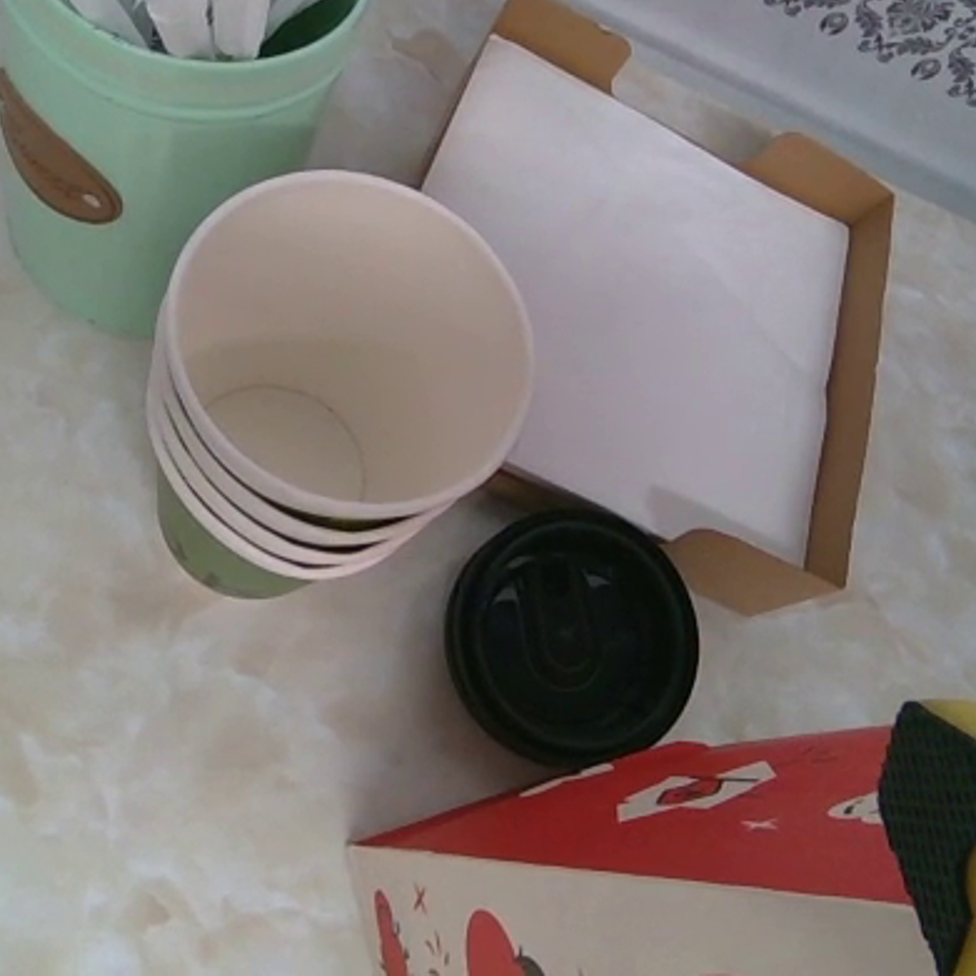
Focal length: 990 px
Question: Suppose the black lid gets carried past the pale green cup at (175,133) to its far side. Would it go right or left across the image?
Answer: left

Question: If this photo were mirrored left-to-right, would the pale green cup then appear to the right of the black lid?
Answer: yes

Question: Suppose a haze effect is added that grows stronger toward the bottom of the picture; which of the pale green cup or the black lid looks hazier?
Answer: the black lid

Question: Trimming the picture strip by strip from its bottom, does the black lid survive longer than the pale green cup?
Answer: no

